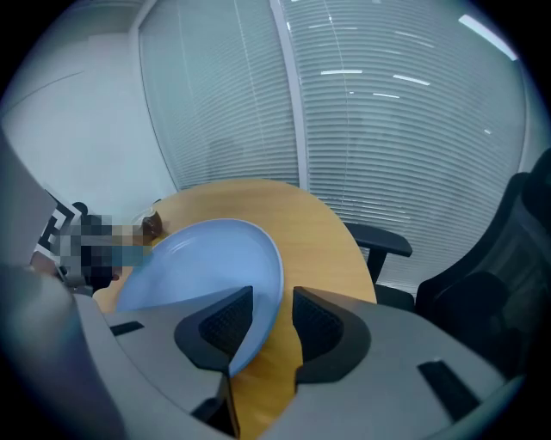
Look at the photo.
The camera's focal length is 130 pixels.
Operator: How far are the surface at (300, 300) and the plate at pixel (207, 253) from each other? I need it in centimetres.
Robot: around 17.0 cm
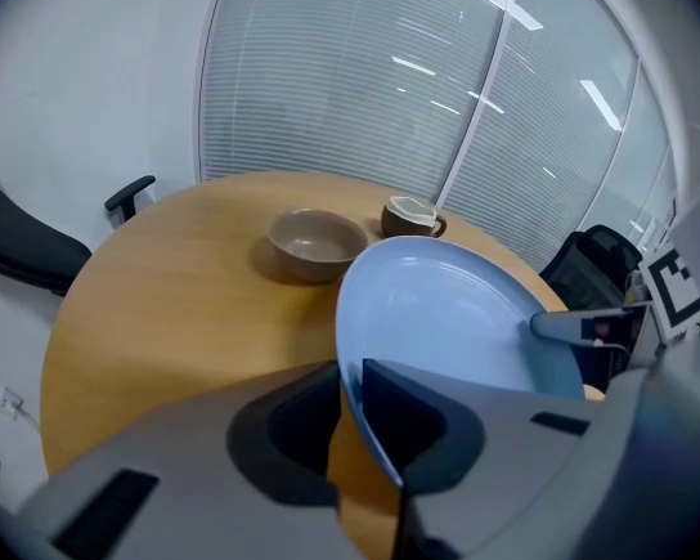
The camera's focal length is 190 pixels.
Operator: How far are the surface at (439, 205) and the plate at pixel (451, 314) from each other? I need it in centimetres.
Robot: around 77.2 cm
